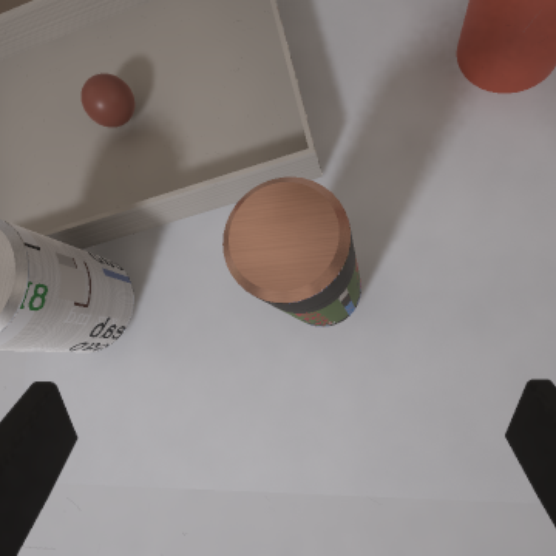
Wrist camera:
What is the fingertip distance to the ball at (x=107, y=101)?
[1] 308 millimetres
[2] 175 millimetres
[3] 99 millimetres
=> 1
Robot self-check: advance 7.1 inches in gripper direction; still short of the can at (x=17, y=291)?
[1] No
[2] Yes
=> 1
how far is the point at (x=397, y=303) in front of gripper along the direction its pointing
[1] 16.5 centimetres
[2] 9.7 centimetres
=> 1
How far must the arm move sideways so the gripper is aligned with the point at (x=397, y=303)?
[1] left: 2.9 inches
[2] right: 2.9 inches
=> 2
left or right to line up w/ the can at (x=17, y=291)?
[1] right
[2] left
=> 2
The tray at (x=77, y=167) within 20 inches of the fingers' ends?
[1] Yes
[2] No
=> 1
